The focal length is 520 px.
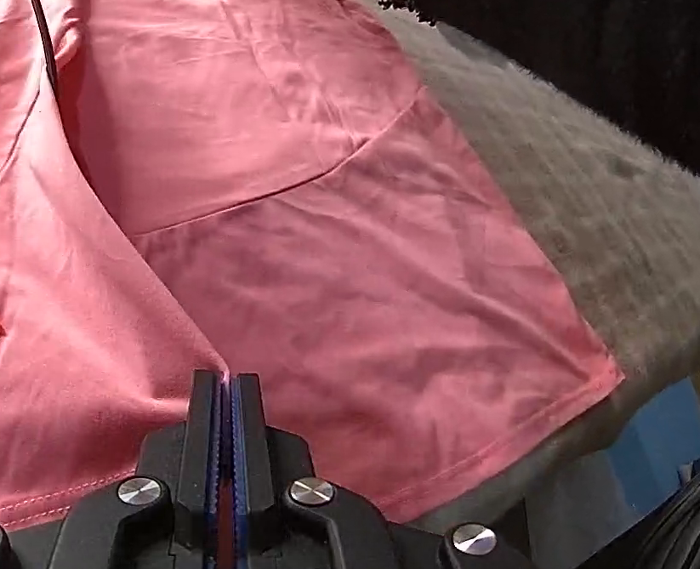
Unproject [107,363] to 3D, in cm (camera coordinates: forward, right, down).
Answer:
(13.6, -6.8, 2.3)

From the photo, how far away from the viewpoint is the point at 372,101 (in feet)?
0.955

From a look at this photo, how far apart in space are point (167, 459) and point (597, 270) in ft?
1.021

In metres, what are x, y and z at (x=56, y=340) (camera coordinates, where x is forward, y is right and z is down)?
(0.136, -0.085, 0.017)

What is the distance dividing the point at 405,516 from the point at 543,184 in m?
0.268

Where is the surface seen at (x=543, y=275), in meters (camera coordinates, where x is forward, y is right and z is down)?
(0.273, 0.106, -0.004)

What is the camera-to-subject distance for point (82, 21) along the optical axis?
0.748 ft

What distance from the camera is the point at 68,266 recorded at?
0.146m

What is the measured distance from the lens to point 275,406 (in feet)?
0.544

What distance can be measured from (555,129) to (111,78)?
37.6 cm

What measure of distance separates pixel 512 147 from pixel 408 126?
11.6 cm

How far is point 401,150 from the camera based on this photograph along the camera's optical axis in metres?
0.274

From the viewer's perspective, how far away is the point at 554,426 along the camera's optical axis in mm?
217

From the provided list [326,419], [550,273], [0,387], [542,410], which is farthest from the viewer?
[550,273]

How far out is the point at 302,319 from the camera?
189mm

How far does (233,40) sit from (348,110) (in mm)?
78

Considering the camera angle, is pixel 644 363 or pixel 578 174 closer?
pixel 644 363

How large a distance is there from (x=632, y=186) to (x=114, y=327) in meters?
0.485

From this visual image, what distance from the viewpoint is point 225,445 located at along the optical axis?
10.7 cm

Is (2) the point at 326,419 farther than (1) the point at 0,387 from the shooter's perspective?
Yes

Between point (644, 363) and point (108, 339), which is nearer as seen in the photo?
point (108, 339)

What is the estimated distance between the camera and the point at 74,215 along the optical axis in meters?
0.152

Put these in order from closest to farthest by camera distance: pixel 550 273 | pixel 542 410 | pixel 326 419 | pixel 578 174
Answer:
pixel 326 419
pixel 542 410
pixel 550 273
pixel 578 174
